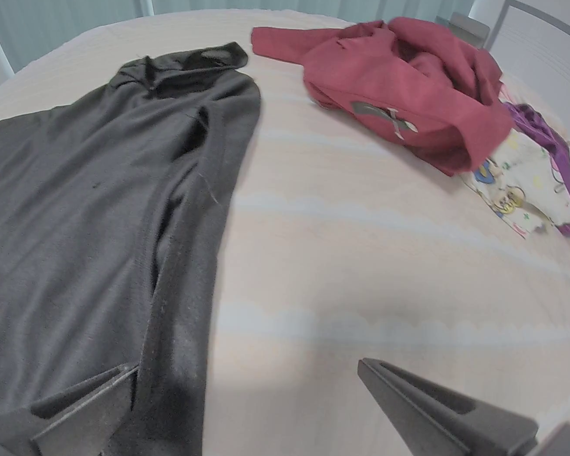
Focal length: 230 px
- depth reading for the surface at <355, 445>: 7 cm
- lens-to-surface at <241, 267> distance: 12 cm
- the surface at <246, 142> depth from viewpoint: 17 cm
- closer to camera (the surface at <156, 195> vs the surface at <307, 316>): The surface at <307, 316>
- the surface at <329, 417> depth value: 8 cm
